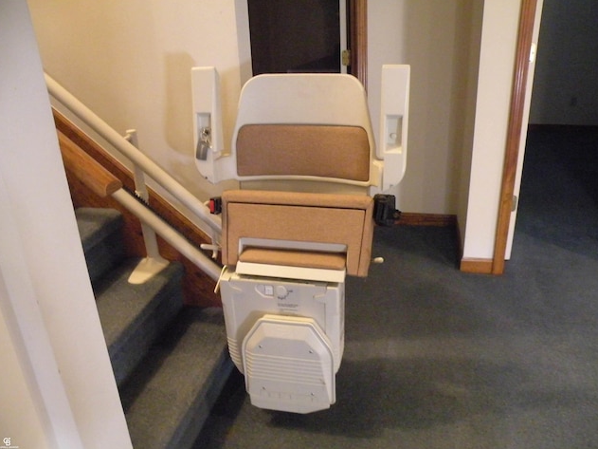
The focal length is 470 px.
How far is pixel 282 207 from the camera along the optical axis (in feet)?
4.06

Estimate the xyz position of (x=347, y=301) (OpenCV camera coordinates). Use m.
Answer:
(0.22, 0.35, 2.17)

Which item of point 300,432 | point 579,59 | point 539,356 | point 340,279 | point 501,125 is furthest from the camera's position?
point 579,59

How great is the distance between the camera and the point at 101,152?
1.71 meters

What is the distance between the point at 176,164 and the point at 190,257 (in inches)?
13.6

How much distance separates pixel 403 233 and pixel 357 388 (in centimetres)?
138

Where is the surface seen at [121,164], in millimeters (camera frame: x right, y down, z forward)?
(-645, -217, 1714)

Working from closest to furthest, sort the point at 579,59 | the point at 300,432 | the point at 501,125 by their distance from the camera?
the point at 300,432 < the point at 501,125 < the point at 579,59

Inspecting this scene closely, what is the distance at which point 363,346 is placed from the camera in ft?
6.14

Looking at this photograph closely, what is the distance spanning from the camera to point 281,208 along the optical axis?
124 centimetres

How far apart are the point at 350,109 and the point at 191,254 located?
2.49 ft

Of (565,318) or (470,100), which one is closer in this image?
(565,318)

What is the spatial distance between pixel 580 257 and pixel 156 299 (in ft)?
6.97

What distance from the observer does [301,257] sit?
125 cm

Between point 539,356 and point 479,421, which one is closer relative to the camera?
point 479,421

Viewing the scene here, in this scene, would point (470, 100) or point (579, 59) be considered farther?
point (579, 59)

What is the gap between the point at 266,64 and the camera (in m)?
2.99

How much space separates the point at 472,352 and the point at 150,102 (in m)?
1.51

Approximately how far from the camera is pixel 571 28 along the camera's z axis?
4545 millimetres

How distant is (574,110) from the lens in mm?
4859

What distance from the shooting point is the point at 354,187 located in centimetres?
131

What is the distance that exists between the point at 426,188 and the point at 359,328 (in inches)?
47.0

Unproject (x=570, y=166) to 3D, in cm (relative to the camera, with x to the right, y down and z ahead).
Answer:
(221, -47, 386)
